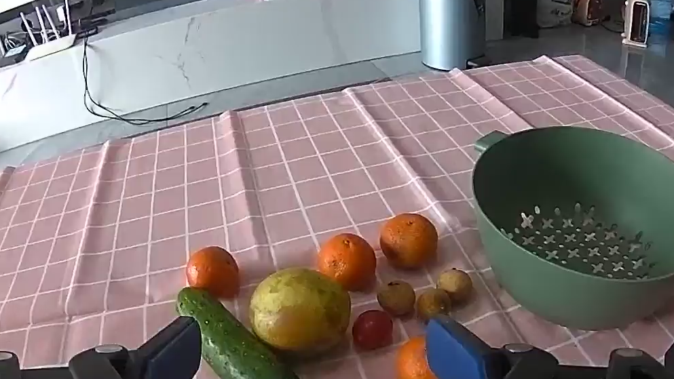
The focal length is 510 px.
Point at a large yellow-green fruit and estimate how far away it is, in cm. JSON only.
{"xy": [301, 310], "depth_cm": 31.6}
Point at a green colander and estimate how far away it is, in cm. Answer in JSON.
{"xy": [594, 227], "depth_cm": 40.7}
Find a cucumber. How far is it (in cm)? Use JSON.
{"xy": [240, 359], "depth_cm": 30.7}
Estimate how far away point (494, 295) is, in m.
0.366
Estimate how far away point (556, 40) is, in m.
1.935
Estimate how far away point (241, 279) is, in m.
0.414
